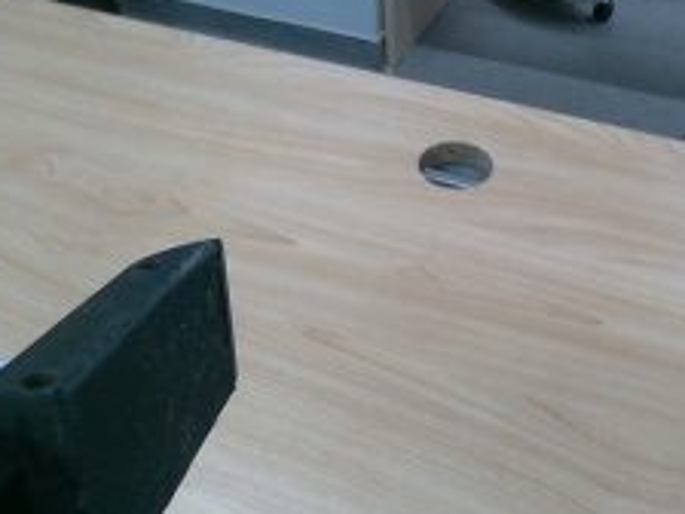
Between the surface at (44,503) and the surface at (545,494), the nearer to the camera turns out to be the surface at (44,503).
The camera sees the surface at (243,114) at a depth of 487 mm.
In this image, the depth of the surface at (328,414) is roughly 313 mm.
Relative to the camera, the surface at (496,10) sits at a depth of 1792 mm.
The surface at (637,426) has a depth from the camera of 291 mm.
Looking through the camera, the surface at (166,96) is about 511 mm away.
